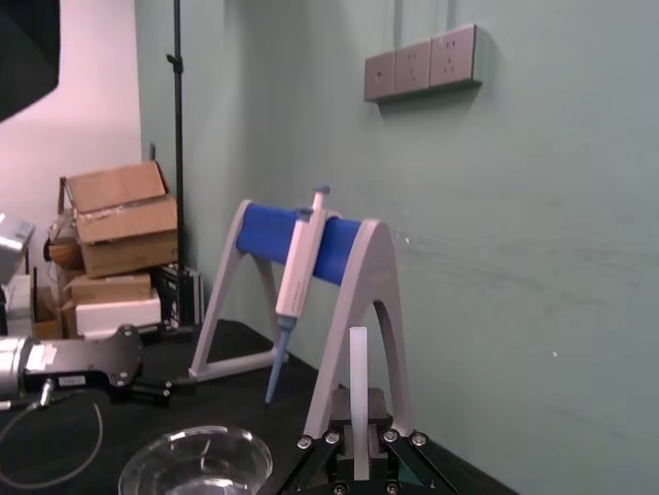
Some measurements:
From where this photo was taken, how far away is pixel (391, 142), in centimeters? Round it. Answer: Around 86cm.
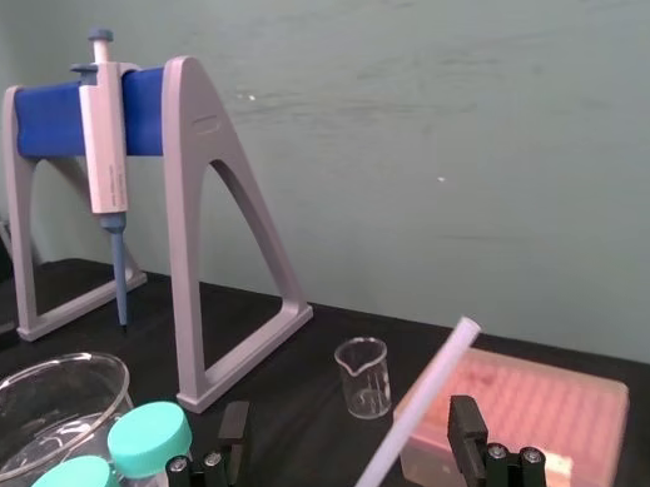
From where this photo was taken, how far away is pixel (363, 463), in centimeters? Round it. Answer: Around 34cm.
